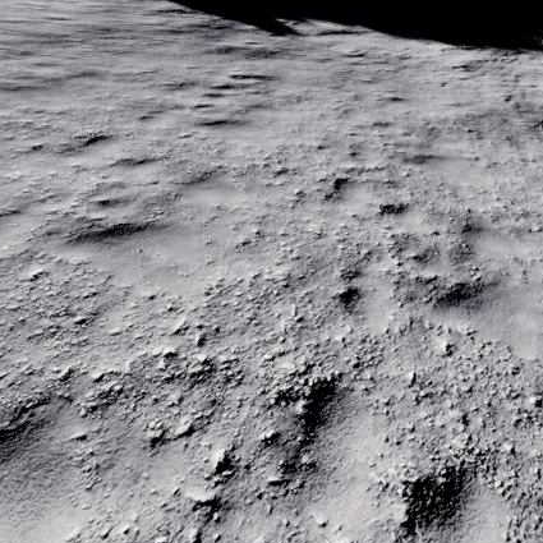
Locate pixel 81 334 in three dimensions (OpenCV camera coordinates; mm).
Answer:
(-1632, 520, 3775)

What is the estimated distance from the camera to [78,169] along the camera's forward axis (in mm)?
6087

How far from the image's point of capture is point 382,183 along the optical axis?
680 cm

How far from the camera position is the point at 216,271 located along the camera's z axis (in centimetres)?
459

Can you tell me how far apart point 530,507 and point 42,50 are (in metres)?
13.5

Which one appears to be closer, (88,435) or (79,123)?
(88,435)

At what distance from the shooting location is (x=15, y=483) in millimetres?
2834

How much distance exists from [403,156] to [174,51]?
8.43 m

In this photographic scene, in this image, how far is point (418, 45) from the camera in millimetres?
16334

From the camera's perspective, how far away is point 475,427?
10.9 ft

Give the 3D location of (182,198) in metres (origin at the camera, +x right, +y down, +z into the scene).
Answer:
(-1.22, -1.03, 5.73)

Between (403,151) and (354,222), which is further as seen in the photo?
(403,151)

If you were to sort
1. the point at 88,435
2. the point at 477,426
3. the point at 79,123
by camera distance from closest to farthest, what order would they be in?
the point at 88,435 < the point at 477,426 < the point at 79,123

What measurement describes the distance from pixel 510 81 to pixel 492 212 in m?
10.5

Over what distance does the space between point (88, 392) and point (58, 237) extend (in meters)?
2.21

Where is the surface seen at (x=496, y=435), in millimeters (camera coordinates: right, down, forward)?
(1826, 1310, 3294)

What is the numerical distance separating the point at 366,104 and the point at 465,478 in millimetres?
9597

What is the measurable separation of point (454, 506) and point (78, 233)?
4510 mm

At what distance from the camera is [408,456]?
311 cm

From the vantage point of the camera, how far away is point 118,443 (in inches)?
121

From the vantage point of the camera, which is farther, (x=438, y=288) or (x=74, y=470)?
(x=438, y=288)

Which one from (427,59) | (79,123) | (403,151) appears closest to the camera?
(79,123)

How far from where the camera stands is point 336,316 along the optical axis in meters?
4.20
